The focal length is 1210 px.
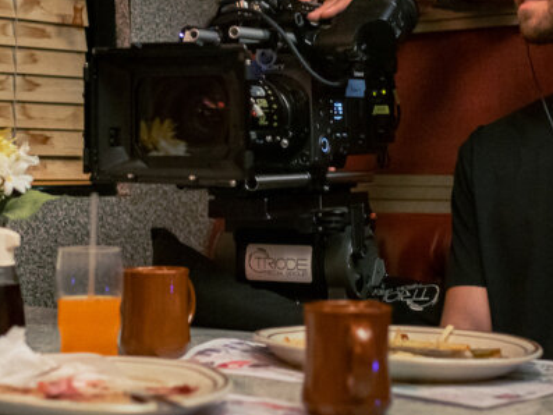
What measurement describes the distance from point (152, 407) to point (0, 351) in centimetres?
24

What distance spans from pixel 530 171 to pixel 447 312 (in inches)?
10.8

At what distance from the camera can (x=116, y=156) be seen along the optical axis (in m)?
2.09

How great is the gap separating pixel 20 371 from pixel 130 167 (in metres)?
0.88

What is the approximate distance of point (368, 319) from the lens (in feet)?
3.69

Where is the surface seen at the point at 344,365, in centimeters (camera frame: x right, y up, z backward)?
(6, -15, -114)

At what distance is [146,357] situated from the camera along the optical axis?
4.76 ft

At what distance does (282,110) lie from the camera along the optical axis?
1.92 meters

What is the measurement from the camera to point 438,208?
2540mm

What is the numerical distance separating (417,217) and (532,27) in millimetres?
574

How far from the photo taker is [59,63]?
9.04ft

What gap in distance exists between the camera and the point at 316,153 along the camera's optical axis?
1959 millimetres

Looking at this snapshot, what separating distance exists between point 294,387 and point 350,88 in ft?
2.65

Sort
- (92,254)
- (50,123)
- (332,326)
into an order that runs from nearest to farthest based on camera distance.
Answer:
(332,326) < (92,254) < (50,123)

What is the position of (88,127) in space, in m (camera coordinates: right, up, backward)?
(-0.44, 0.19, -2.81)

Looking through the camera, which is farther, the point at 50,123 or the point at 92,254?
the point at 50,123

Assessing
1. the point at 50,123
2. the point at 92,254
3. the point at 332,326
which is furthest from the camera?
the point at 50,123

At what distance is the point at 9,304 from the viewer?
4.86 ft

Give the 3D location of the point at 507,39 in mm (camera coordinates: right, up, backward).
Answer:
(463, 337, -2430)

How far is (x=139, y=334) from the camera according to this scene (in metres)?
1.46

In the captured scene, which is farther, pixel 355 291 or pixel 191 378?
pixel 355 291

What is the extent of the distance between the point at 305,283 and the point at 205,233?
3.48 feet

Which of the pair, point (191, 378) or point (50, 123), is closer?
point (191, 378)
